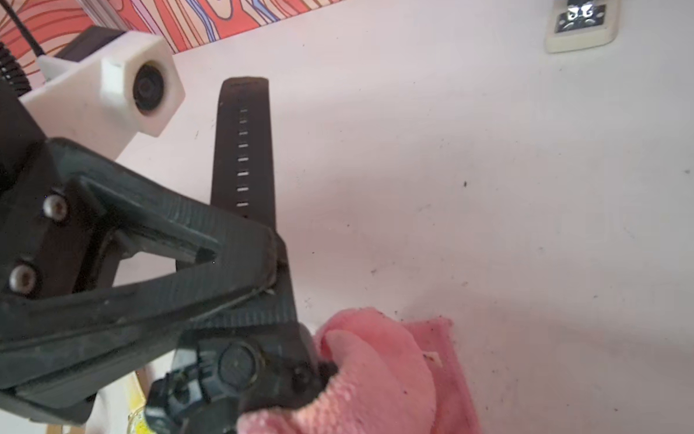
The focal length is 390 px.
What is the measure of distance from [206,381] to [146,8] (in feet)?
2.598

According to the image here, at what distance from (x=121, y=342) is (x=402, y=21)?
0.443 metres

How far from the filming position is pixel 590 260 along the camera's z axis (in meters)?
0.249

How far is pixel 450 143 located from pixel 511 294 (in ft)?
0.404

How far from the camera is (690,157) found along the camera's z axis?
0.265m

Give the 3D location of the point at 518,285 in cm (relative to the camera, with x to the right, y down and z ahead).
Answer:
(9.3, 3.7, 25.3)

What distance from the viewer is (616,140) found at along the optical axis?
28.5cm

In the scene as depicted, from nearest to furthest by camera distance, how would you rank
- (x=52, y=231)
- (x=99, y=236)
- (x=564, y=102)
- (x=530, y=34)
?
(x=52, y=231) < (x=99, y=236) < (x=564, y=102) < (x=530, y=34)

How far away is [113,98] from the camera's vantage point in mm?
142

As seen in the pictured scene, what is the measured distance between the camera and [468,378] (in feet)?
0.762

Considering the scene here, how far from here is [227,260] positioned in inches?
3.89

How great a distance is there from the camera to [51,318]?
7.8 cm

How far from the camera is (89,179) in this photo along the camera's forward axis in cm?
10.0

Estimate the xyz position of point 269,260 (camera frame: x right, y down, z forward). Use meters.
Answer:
(-0.021, 0.011, 0.102)

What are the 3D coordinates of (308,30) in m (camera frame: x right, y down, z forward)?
(-0.056, -0.229, 0.527)

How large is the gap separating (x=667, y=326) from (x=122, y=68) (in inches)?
10.39

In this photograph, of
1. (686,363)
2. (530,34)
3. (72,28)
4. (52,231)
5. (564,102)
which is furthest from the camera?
(72,28)

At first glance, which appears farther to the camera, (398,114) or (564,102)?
(398,114)

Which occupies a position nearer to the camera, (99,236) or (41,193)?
(41,193)

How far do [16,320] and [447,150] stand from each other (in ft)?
0.985

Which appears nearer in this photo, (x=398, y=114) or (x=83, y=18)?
(x=398, y=114)

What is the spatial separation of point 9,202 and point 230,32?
26.09 inches

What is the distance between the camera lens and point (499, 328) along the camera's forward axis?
0.242 meters
